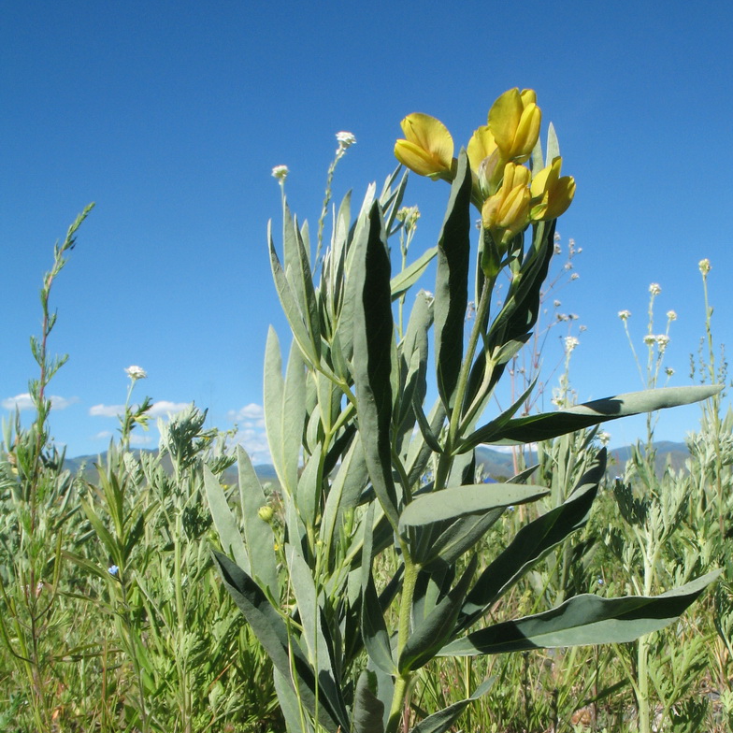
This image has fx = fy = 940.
Input: Need depth of the thermopsis plant near 409,485 from the camera.
Output: It's 31.8 cm away.
Input: Let me know the depth of the yellow flower near 509,204.
Output: Roughly 28.2 cm from the viewpoint.
Input: Could you check which is nearer to the camera, the spot at pixel 296,476 or the yellow flower cluster near 494,164?
Output: That's the yellow flower cluster near 494,164.
Input: From this vantage point, how far off is the green leaf near 374,356?
Output: 28.8 cm, roughly.
Input: Find the distance between the spot at pixel 310,679 and the camera.
Output: Looks like 34.4 cm.
Input: How much distance separates the camera from the spot at pixel 372,387?
Output: Maybe 28.8 cm.
Input: What distance separates the spot at pixel 309,582 from the camera?
Output: Roughly 33.6 cm.
